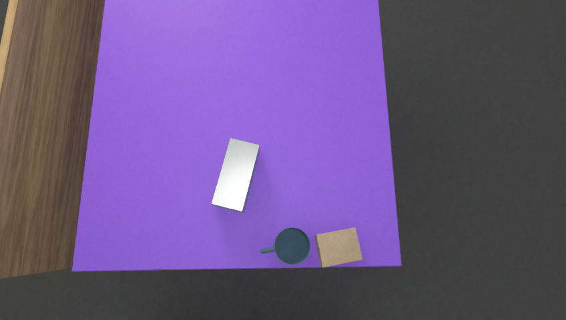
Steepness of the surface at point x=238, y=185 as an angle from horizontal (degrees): 0°
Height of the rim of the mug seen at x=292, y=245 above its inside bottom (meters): 0.056 metres
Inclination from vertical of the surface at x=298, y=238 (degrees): 90°
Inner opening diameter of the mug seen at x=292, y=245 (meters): 0.078 metres
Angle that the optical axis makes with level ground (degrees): 77°
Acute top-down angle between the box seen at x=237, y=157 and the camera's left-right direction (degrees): 77°
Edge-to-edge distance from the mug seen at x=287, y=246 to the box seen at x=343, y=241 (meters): 0.021 metres
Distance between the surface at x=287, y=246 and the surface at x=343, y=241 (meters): 0.131 metres
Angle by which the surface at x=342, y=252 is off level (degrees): 0°
